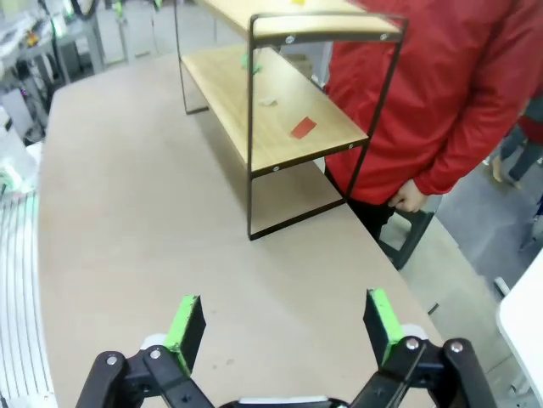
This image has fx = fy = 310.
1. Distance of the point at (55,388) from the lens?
13.0 in
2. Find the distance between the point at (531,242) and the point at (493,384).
39.9 in
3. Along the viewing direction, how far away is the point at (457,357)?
3.2 in
